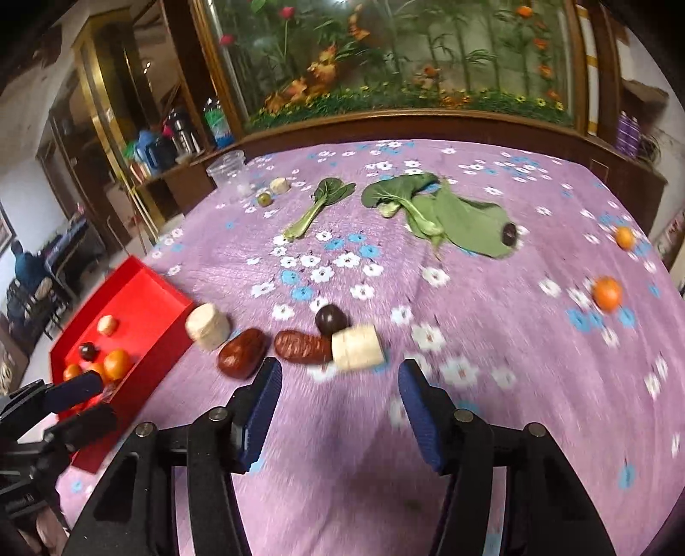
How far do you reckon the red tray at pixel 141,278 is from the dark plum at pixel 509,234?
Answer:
Roughly 0.498 meters.
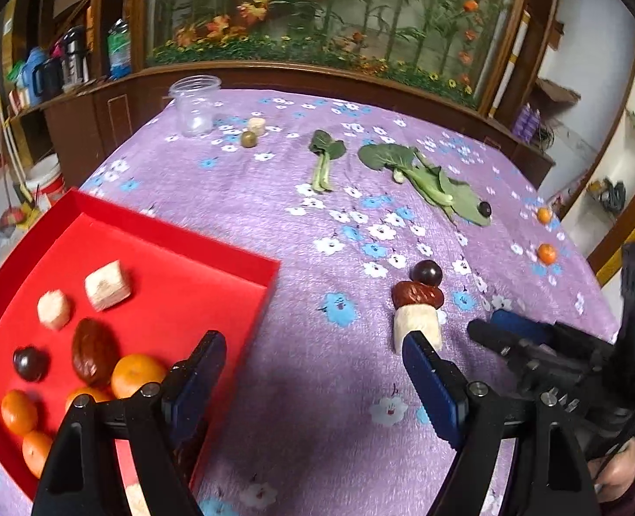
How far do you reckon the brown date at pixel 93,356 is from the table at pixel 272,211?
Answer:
Roughly 0.202 meters.
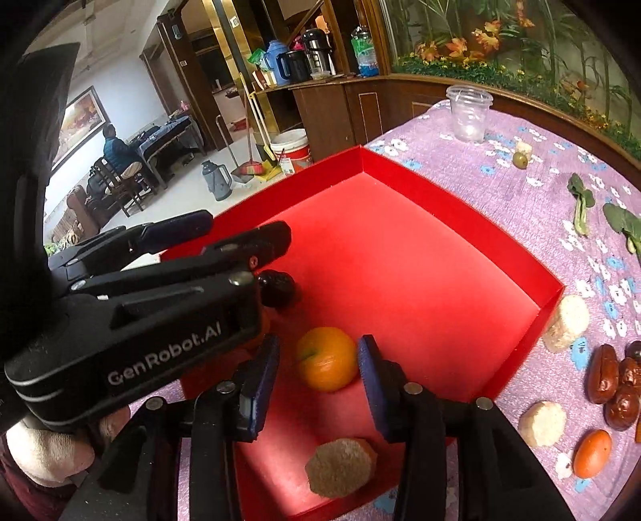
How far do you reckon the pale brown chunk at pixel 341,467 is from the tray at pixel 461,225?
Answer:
Roughly 0.189 meters.
